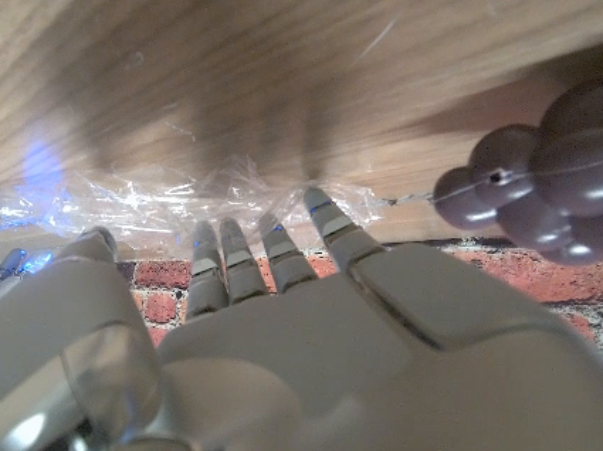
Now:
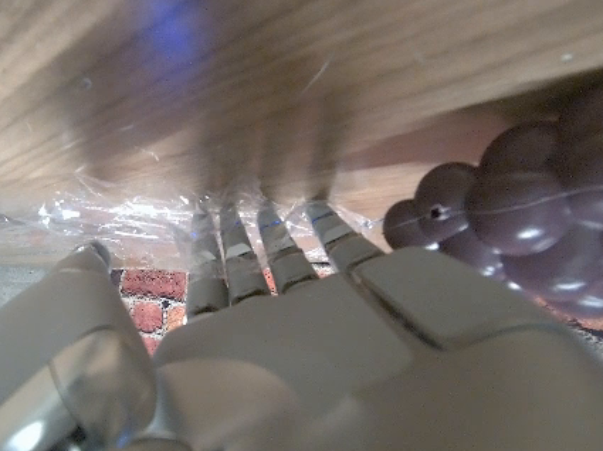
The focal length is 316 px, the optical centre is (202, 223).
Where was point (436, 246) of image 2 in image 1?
[493, 212]
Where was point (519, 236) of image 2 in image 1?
[593, 195]
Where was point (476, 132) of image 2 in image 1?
[532, 94]
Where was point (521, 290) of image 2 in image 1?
[587, 252]
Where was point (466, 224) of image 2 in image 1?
[530, 187]
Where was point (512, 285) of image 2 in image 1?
[578, 249]
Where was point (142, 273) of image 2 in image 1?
[155, 264]
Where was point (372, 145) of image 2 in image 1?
[419, 114]
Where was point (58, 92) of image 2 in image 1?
[108, 70]
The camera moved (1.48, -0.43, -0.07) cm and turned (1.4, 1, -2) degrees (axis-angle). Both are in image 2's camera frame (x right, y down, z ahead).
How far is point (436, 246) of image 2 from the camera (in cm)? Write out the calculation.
Same point in image 1: (493, 212)
Lens distortion: small
With the camera's turn undone = (493, 212) rotated by (-1.4, -1, 2) degrees = (483, 230)
Parallax in x = 483 - 436 = 47 px
Pixels from centre = 483 - 202 = 281 px
Depth = (focal length · move right - pixels from centre · move ahead) / parallax = (316 · 1.48 - 281 · (-0.07)) / 47 = (467.68 - (-19.67)) / 47 = 487.35 / 47 = 10.4 cm
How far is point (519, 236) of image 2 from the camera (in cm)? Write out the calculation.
Same point in image 1: (593, 195)
Lens distortion: small
With the camera's turn undone = (593, 195) rotated by (-1.4, -1, 2) degrees = (579, 217)
Parallax in x = 579 - 519 = 60 px
Pixels from centre = 579 - 202 = 377 px
Depth = (focal length · move right - pixels from centre · move ahead) / parallax = (316 · 1.48 - 377 · (-0.07)) / 60 = (467.68 - (-26.39)) / 60 = 494.07 / 60 = 8.2 cm
